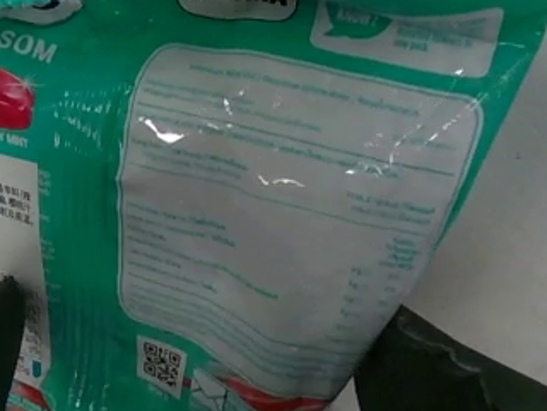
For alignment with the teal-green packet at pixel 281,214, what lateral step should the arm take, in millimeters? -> Probably 18 mm right.
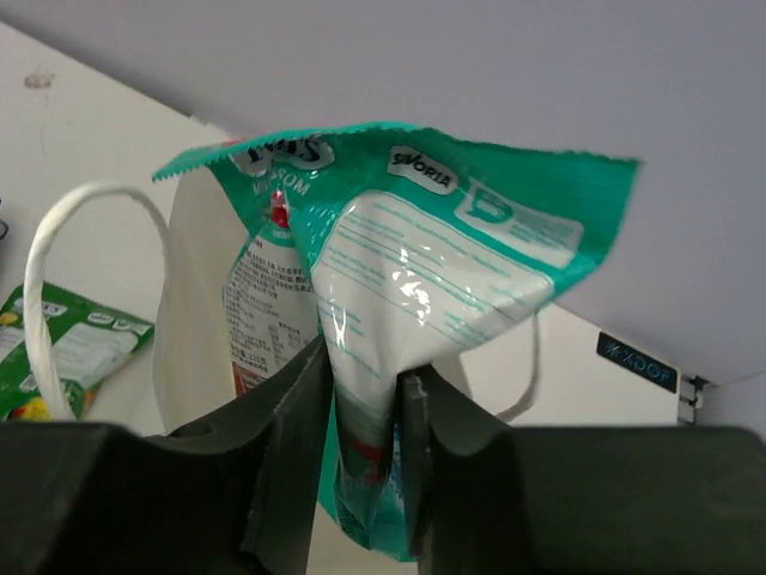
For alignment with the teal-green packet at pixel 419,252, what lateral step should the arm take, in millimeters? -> Probably 15 mm right.
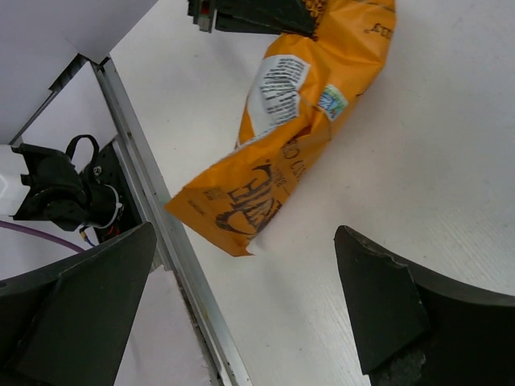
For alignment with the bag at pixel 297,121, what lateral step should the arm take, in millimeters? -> Probably 35 mm right.
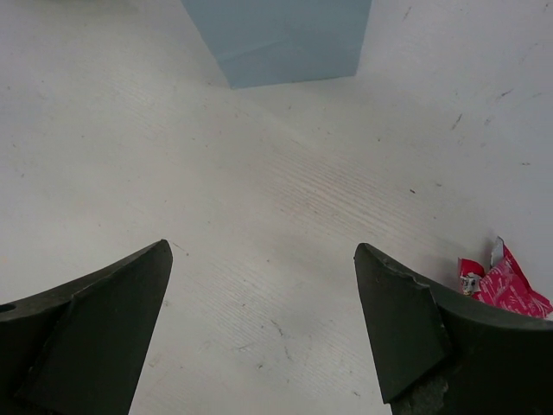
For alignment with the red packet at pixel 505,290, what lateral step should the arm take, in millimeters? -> Probably 172 mm right.
